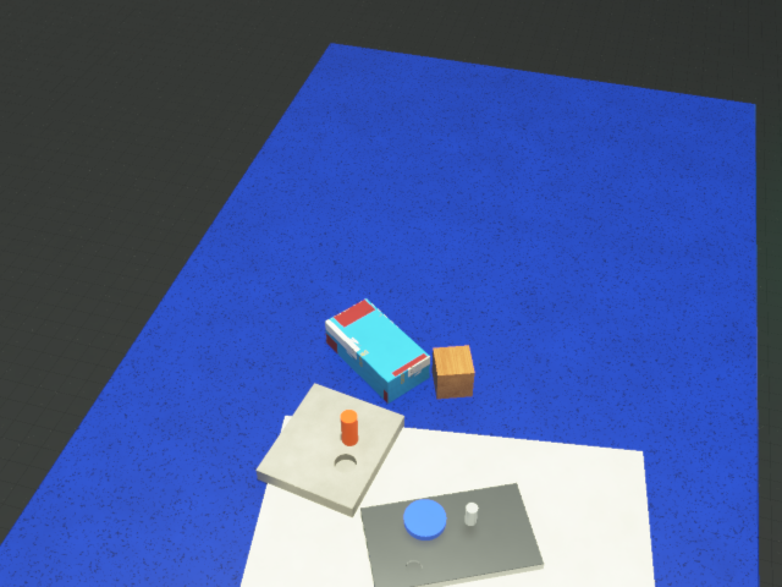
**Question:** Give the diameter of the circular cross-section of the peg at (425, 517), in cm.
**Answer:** 4.3

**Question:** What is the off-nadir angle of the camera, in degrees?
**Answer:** 46

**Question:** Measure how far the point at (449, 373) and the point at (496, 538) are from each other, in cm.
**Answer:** 19.6

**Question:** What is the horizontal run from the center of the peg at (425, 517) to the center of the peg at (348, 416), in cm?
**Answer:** 12.4

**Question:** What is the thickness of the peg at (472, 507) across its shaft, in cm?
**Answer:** 1.2

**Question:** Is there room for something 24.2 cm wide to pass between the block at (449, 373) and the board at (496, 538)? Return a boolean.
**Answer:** False

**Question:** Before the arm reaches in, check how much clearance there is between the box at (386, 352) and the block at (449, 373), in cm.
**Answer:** 0.4

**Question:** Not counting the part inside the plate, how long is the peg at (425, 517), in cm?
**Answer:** 0.8

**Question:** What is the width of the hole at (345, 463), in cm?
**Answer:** 2.4

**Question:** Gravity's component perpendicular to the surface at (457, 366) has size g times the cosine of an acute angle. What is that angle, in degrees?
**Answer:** 0

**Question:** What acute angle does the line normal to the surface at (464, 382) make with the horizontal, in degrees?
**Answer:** 0

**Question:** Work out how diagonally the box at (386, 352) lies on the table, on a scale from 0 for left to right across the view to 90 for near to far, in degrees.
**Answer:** 51

